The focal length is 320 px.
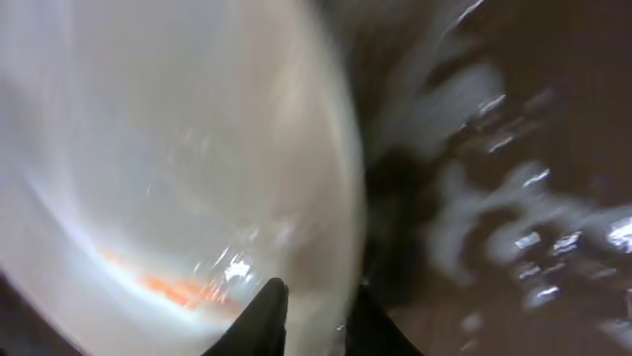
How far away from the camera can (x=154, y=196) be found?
11.1cm

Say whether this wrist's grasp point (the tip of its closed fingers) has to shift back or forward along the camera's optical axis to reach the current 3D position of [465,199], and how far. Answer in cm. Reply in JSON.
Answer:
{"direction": "back", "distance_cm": 2.2}

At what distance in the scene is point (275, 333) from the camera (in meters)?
0.077

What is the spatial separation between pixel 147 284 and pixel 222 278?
0.135 feet

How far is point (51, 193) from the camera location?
0.137 m

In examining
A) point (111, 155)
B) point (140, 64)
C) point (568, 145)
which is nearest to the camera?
point (568, 145)

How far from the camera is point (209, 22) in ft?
0.260

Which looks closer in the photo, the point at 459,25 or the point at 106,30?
the point at 459,25

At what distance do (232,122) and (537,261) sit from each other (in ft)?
0.267

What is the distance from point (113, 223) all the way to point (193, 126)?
0.211 ft

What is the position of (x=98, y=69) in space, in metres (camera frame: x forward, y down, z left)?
(0.102, -0.035, 0.069)

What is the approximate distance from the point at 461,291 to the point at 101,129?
0.411 feet

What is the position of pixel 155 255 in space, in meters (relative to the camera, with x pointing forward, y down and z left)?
(0.120, 0.030, 0.059)

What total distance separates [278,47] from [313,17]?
0.035 feet

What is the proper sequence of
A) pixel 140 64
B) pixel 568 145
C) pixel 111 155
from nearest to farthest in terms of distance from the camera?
pixel 568 145 < pixel 140 64 < pixel 111 155

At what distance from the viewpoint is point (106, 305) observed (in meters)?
0.148

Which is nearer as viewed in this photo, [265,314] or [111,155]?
[265,314]

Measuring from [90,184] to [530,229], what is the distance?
14.6cm

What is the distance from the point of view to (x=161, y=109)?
0.316ft

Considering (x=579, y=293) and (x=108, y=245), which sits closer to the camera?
(x=579, y=293)

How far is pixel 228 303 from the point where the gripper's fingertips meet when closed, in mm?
35

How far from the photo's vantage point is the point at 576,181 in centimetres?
6.3

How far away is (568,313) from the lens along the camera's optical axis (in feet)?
0.237

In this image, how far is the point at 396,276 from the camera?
0.087m

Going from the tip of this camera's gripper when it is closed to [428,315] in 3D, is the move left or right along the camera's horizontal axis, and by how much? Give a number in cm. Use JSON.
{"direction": "right", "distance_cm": 3.2}

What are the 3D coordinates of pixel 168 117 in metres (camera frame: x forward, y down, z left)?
(0.096, -0.018, 0.044)

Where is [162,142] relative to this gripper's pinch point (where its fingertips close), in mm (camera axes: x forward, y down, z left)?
(7, -46, 48)
